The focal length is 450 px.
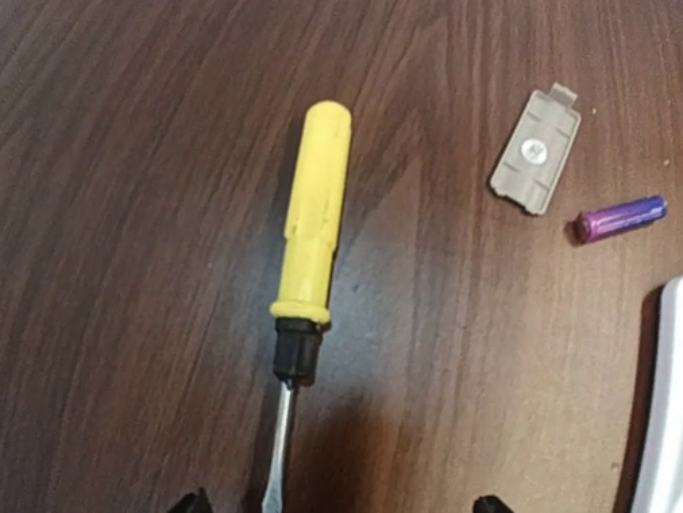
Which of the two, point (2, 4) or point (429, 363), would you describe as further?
point (2, 4)

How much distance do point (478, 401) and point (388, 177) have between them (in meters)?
0.088

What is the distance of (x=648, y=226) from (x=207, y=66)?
204 mm

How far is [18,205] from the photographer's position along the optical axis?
0.558 feet

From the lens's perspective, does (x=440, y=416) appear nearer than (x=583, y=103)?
Yes

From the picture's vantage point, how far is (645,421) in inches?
5.52

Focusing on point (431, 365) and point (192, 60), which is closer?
point (431, 365)

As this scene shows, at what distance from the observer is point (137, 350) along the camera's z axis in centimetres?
15.2

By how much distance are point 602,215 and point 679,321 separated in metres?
0.051

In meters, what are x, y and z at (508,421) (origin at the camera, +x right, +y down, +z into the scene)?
(0.058, 0.057, 0.143)

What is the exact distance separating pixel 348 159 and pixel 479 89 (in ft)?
0.220

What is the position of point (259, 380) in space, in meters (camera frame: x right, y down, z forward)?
(-0.028, 0.042, 0.149)

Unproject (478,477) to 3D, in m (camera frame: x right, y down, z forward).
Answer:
(0.047, 0.075, 0.138)

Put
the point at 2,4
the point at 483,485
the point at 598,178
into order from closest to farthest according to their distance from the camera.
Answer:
the point at 483,485 → the point at 598,178 → the point at 2,4

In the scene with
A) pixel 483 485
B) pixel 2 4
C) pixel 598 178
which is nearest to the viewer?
pixel 483 485

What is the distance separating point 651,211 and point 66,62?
0.282 m

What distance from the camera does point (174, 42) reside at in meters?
0.193

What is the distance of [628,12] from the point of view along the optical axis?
0.658 feet

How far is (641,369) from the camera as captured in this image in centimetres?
14.6

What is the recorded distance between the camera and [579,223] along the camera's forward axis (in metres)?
0.159

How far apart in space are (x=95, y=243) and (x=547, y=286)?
0.175 meters

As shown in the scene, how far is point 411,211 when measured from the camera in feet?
0.542

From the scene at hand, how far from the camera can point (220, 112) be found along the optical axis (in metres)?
0.179
